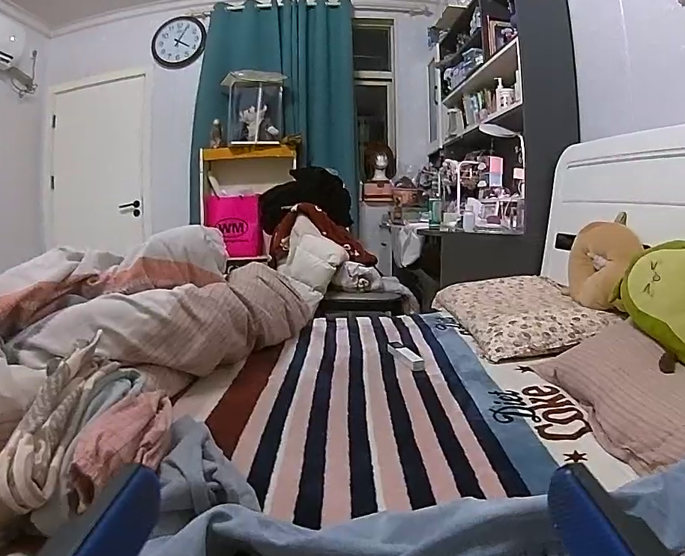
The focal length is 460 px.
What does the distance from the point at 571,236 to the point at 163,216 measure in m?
2.689

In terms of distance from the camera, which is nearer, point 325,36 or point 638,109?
point 638,109

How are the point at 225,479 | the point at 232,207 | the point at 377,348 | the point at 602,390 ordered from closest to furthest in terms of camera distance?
the point at 225,479 → the point at 602,390 → the point at 377,348 → the point at 232,207

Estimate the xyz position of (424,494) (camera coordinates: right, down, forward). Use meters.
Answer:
(0.104, 0.272, 0.529)

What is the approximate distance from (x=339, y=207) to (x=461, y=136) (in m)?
0.799

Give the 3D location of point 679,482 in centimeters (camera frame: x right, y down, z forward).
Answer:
(35.8, 20.5, 35.3)

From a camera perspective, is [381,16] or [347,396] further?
[381,16]

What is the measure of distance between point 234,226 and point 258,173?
415 millimetres

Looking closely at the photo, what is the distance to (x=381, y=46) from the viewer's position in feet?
10.345

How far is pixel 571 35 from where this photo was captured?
157.4cm

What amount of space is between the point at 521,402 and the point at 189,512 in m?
0.633

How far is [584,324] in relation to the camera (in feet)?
3.403

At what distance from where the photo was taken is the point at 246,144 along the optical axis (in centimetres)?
285.6

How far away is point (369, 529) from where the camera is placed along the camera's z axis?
16.01 inches

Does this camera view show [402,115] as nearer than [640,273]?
No

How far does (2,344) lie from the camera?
21.18 inches

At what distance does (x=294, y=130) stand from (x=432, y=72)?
1049mm

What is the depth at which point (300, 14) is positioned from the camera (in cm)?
293.3

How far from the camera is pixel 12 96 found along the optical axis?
2510 mm

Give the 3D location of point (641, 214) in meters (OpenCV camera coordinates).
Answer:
(0.827, -0.200, 1.084)

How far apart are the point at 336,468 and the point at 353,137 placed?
2.742m

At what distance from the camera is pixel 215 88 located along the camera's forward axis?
294.6 cm

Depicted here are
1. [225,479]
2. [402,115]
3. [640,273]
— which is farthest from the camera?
[402,115]
